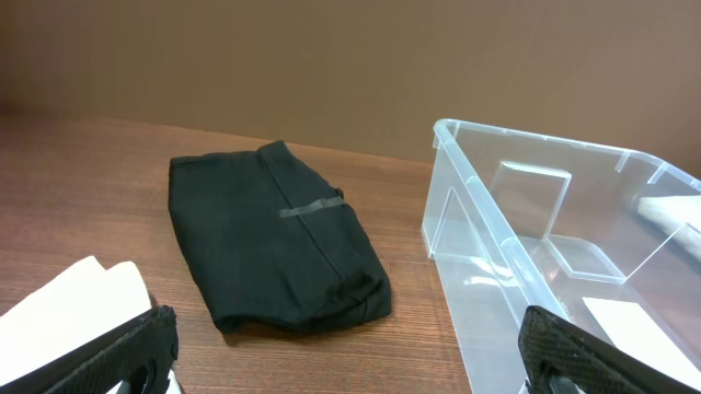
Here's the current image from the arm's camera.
The scene depth at the black garment is 29.4 centimeters.
Measured across, the black garment comes to 16.6 centimeters.
